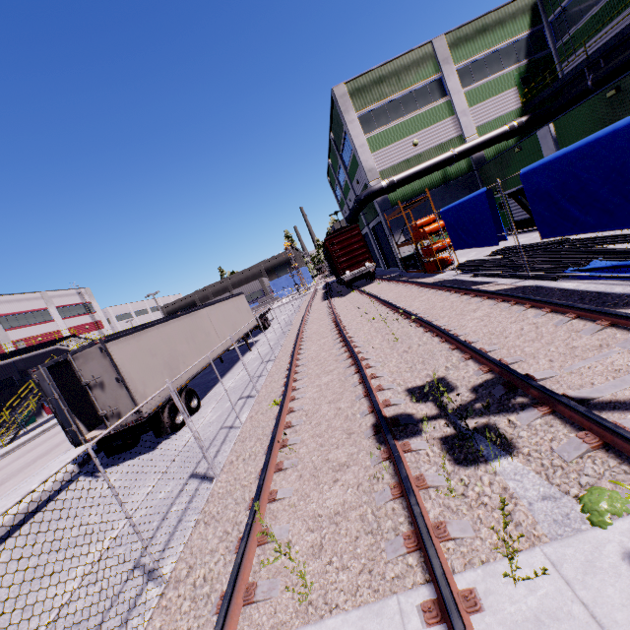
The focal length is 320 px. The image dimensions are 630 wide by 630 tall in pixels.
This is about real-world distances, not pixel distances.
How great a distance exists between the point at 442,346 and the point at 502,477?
4050 millimetres

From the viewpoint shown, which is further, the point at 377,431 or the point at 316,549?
the point at 377,431

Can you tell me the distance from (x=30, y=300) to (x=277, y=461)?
5031 centimetres

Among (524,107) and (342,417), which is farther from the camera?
(524,107)

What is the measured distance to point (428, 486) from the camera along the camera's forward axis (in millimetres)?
3656

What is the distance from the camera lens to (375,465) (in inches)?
174

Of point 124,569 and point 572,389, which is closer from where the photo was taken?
point 572,389

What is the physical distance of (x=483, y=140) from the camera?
23.3 m

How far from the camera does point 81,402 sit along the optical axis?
11.0 m

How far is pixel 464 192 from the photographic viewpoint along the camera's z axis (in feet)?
82.7

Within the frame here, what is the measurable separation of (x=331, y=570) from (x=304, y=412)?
12.7 ft

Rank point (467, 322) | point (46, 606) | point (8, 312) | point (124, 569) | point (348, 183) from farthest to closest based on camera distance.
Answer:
point (8, 312), point (348, 183), point (467, 322), point (46, 606), point (124, 569)

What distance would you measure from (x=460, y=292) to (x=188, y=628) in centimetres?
1101

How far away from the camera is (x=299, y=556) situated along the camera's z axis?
11.6ft

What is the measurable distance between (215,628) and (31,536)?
8540mm

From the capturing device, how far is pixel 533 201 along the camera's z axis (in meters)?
8.36

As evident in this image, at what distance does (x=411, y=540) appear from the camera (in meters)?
3.07

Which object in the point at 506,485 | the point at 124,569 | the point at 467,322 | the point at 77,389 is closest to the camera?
the point at 506,485

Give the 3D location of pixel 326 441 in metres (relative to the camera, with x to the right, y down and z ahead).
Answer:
(0.20, 2.23, 5.55)

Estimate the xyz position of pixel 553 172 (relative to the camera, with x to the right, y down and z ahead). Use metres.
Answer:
(5.57, -3.32, 7.36)

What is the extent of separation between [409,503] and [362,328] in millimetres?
9493

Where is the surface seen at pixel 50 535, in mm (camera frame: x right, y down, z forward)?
(-6391, 5344, 7617)

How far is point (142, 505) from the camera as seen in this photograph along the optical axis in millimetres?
6918
